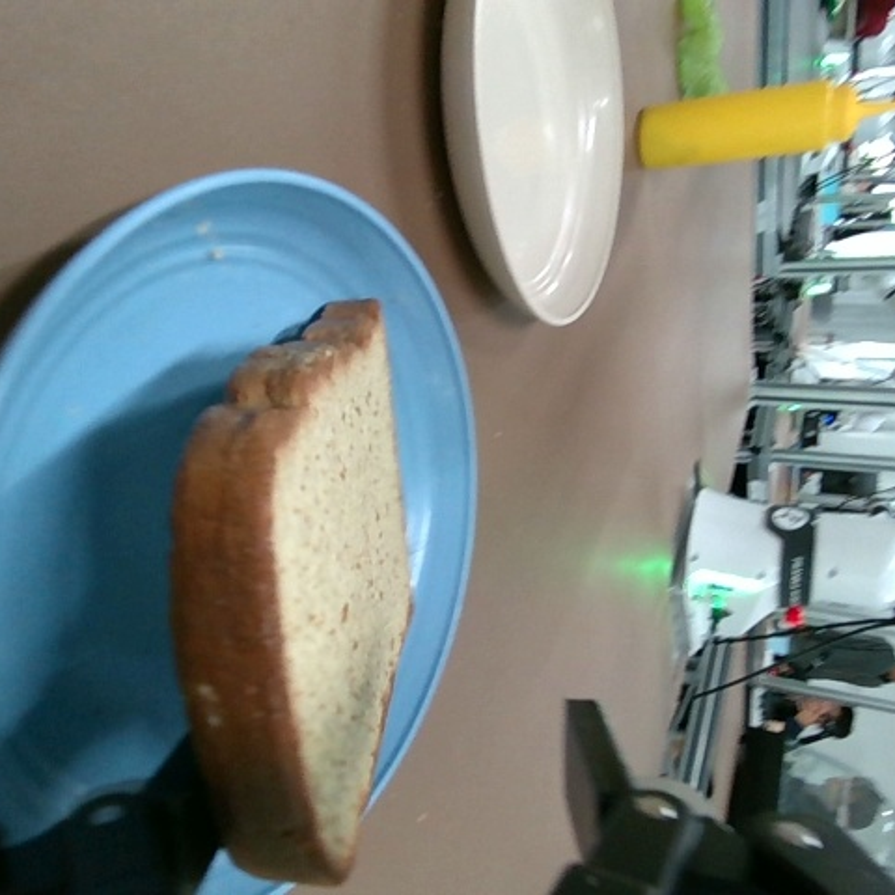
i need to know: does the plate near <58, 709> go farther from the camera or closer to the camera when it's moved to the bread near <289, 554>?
closer
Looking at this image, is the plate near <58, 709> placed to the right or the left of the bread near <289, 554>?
left
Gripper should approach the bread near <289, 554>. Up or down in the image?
up
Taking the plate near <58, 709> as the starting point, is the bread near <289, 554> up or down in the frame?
up
